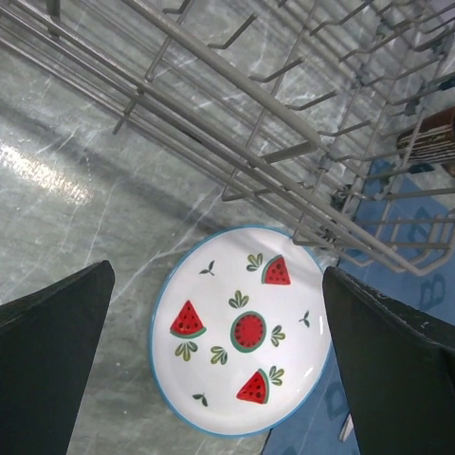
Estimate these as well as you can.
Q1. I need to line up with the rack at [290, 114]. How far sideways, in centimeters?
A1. Right 3.1cm.

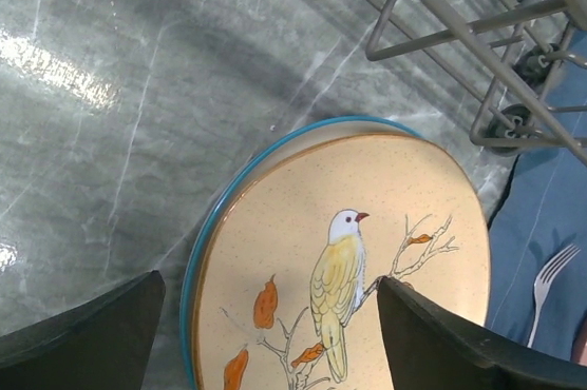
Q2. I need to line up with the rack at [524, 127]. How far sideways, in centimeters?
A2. Right 16.0cm.

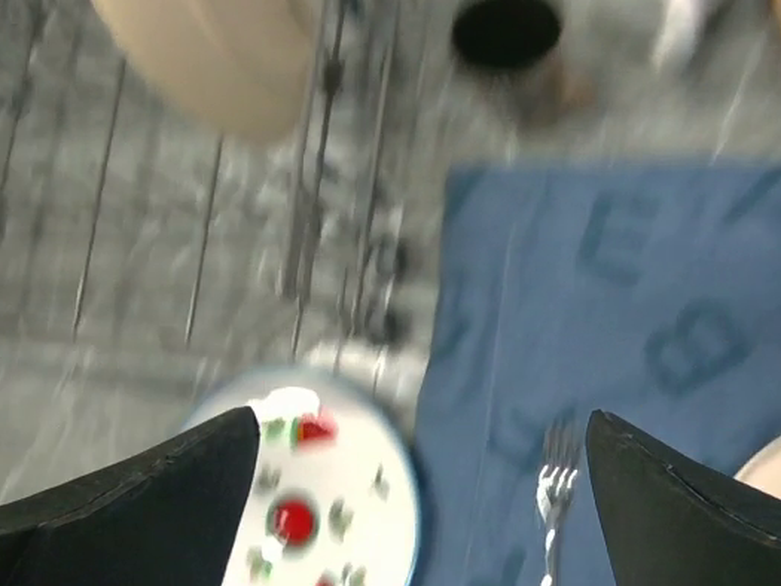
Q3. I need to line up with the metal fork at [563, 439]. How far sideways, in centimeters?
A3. Right 8.2cm.

